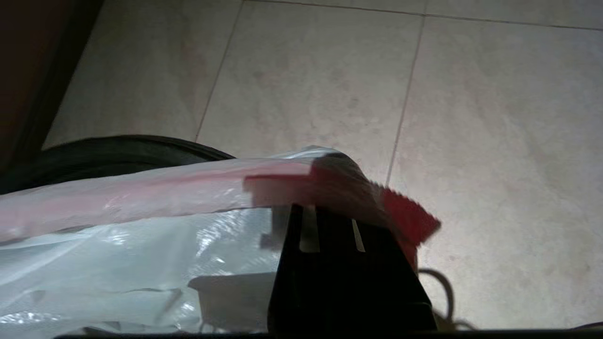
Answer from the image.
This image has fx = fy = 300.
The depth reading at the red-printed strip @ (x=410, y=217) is 396 mm.
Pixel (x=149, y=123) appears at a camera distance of 517 mm.
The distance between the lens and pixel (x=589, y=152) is 370 mm.
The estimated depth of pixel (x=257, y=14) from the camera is 518 mm.
